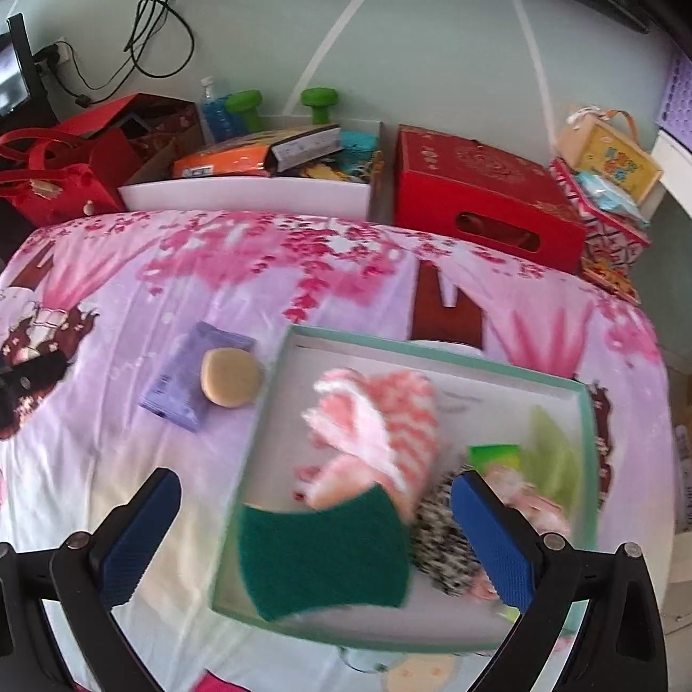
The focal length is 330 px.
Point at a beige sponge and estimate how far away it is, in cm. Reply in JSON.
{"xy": [231, 378], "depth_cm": 25.7}
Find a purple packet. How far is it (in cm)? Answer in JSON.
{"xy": [188, 381], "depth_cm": 25.4}
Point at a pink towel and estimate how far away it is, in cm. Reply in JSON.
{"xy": [382, 426], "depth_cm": 17.7}
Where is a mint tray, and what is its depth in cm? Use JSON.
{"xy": [441, 354], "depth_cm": 25.8}
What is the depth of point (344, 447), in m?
0.217
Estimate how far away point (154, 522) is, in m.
0.083
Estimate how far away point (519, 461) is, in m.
0.210
